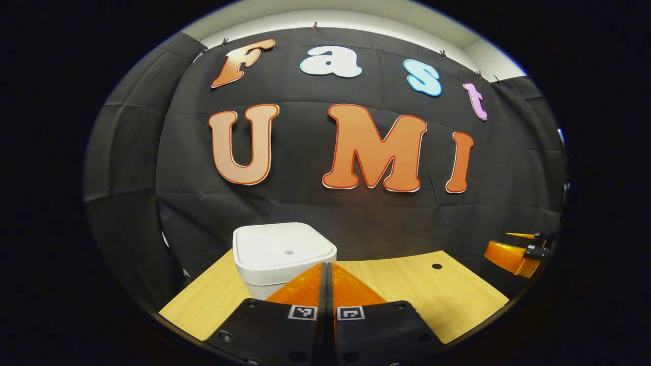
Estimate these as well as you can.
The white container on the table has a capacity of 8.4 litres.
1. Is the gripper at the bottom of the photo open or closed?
Closed
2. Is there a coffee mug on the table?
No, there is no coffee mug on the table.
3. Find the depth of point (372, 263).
It's roughly 28.3 inches from the lens.
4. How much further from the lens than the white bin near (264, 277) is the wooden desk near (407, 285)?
It's 9.9 inches farther away.
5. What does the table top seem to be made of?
Light-coloured wood
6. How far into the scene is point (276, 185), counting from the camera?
23.6 inches or so.
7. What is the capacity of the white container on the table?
The white container has a capacity of 8.4 litres.
